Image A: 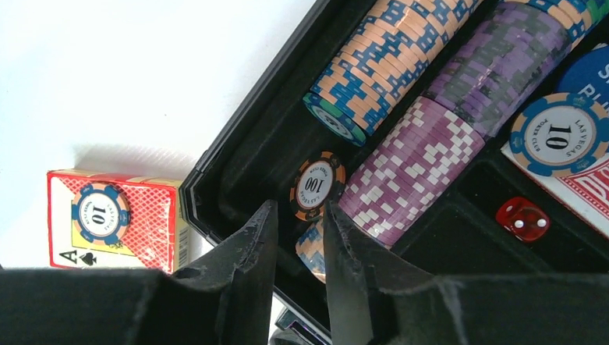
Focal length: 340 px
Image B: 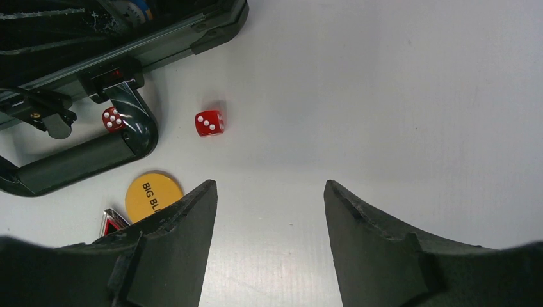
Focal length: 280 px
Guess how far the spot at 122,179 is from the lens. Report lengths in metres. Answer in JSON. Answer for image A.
{"answer_m": 0.211}
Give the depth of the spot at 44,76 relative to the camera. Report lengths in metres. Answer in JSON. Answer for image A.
{"answer_m": 0.229}
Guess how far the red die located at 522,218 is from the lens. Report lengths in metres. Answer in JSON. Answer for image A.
{"answer_m": 0.174}
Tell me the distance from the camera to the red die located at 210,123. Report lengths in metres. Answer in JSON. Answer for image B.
{"answer_m": 0.201}
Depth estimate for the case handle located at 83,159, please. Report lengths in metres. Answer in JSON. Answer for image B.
{"answer_m": 0.205}
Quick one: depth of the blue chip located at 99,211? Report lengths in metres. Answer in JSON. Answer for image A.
{"answer_m": 0.209}
